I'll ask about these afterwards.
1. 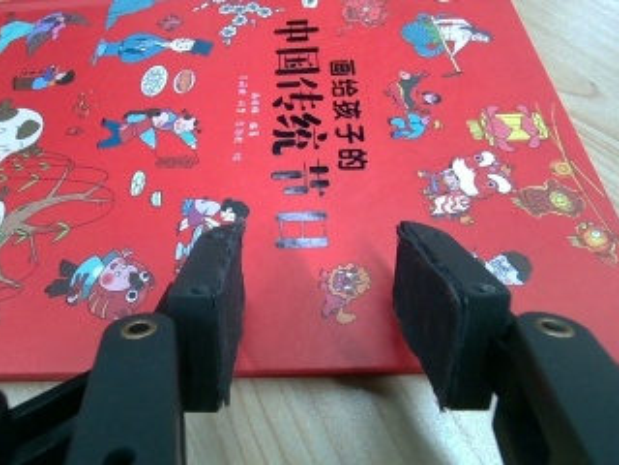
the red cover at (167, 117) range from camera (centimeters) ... 15
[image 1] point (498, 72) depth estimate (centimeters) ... 16
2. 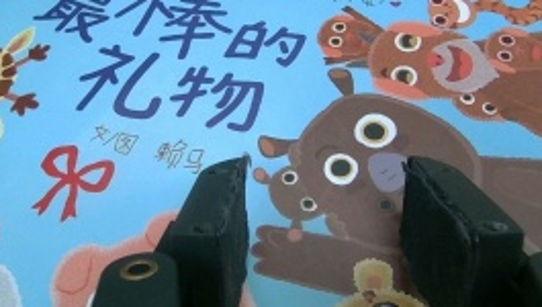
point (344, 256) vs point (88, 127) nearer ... point (344, 256)
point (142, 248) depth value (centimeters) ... 11
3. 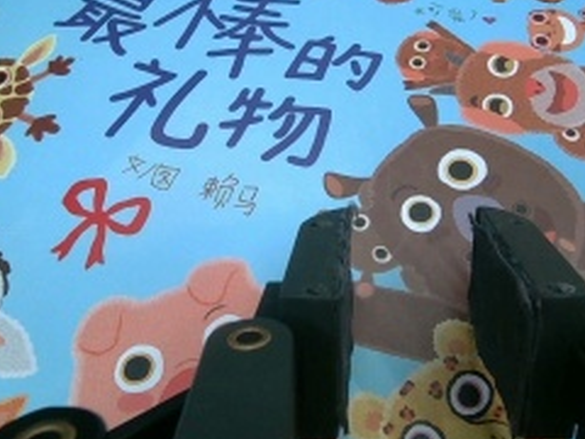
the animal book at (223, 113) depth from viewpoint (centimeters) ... 14
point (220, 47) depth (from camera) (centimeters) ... 16
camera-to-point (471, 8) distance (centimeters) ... 15
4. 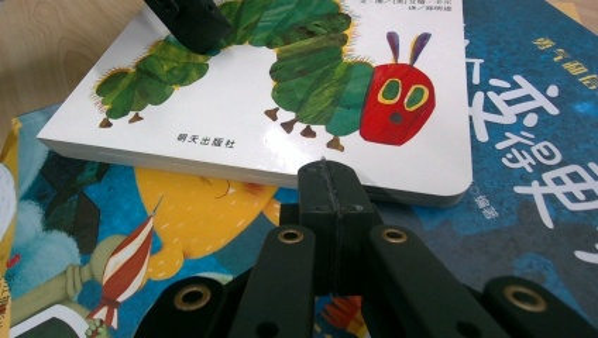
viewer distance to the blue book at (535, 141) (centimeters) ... 11
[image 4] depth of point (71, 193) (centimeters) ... 14
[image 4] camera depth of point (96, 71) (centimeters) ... 15
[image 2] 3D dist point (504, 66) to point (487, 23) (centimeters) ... 2
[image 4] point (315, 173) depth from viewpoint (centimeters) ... 9
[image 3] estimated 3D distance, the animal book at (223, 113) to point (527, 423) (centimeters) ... 11
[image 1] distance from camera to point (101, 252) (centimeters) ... 12
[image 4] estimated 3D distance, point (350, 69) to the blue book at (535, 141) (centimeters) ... 7
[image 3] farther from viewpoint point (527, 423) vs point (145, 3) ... point (145, 3)
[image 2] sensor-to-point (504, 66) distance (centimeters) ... 13
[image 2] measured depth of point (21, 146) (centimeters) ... 14
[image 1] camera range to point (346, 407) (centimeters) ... 11
